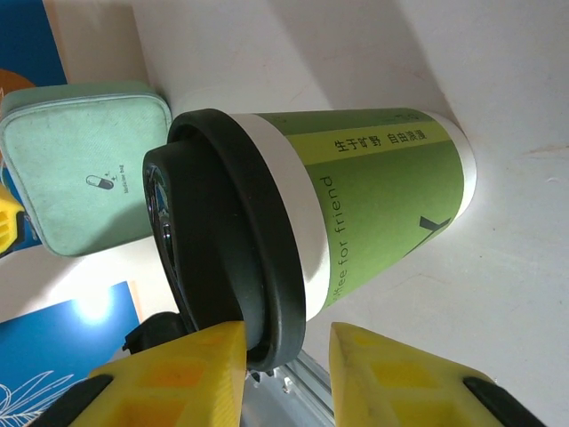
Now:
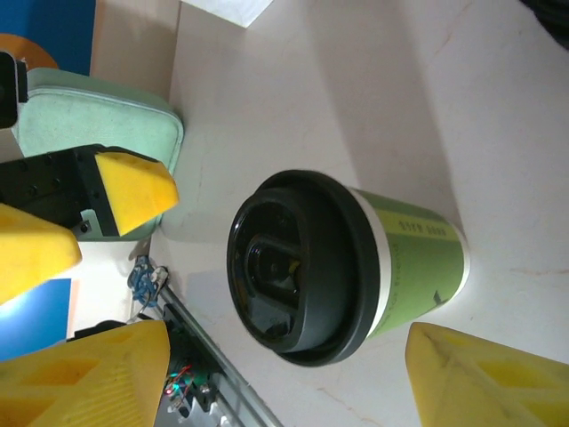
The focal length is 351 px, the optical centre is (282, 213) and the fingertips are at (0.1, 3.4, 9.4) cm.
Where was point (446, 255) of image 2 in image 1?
[428, 166]
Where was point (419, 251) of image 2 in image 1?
[374, 173]
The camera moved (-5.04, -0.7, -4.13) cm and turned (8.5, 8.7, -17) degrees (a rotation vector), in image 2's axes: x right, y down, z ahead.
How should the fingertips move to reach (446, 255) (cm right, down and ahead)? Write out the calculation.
In image 1: (428, 166)
Lens distortion: small
With the camera's turn undone = (428, 166) rotated by (-8.5, -8.7, 17) degrees = (369, 254)
Parallax in x = 369 - 446 = -77 px
Pixels from centre = 369 - 282 = 87 px
Depth = (focal length * move right - pixels from centre * move ahead) / parallax = (351 * (-5.04) - 87 * (-4.13)) / (-77) = (-1769.04 - (-359.31)) / (-77) = -1409.73 / (-77) = 18.3 cm
Right of the camera = (x - centre x) * depth / focal length = (446 - 282) * 18.3 / 351 = 8.6 cm
Down from the camera = (y - centre y) * depth / focal length = (255 - 213) * 18.3 / 351 = 2.2 cm
Offset = (right, down, depth) - fingertips = (8.6, 2.2, 18.3) - (0.1, 3.4, 9.4) = (8.5, -1.2, 8.9) cm
Would closing now pinch that exact spot? no
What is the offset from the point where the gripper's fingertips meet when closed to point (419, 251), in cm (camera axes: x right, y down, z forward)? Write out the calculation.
In image 1: (374, 173)
Lens distortion: small
With the camera's turn undone = (374, 173) rotated by (-8.5, -8.7, 17) degrees = (319, 245)
Parallax in x = 319 - 419 = -100 px
Pixels from centre = 319 - 282 = 37 px
Depth = (focal length * move right - pixels from centre * move ahead) / parallax = (351 * (-5.04) - 37 * (-4.13)) / (-100) = (-1769.04 - (-152.81)) / (-100) = -1616.23 / (-100) = 16.2 cm
Right of the camera = (x - centre x) * depth / focal length = (419 - 282) * 16.2 / 351 = 6.3 cm
Down from the camera = (y - centre y) * depth / focal length = (251 - 213) * 16.2 / 351 = 1.8 cm
Offset = (right, down, depth) - fingertips = (6.3, 1.8, 16.2) - (0.1, 3.4, 9.4) = (6.2, -1.6, 6.8) cm
Would closing now pinch that exact spot? no
